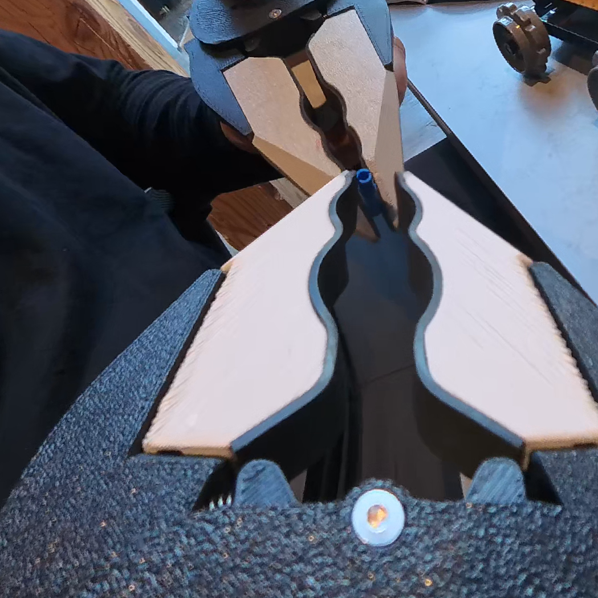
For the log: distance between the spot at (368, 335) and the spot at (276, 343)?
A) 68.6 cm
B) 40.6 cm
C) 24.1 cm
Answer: C
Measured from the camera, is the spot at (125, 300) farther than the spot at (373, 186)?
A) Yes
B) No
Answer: A
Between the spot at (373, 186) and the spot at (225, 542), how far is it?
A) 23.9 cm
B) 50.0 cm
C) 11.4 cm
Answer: C
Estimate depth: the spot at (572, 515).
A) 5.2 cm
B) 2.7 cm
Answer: A
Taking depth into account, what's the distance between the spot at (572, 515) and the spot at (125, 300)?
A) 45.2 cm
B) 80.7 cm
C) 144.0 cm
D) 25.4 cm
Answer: D
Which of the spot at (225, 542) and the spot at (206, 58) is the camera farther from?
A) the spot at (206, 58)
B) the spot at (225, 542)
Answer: A
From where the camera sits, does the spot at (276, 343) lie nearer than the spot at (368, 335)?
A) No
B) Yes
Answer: B
